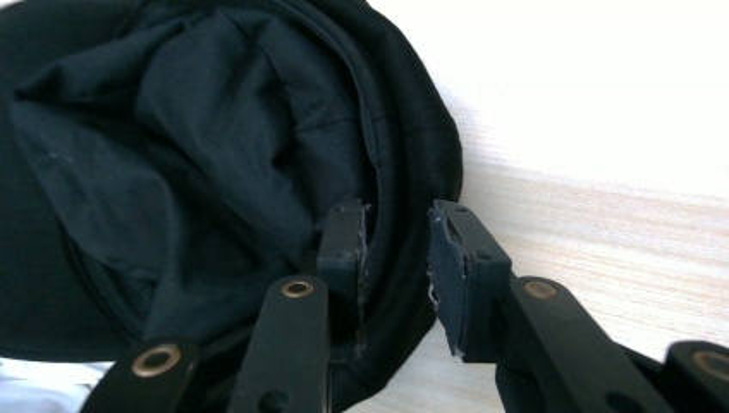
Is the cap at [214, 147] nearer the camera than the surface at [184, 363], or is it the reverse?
surface at [184, 363]
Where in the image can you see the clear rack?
not in view
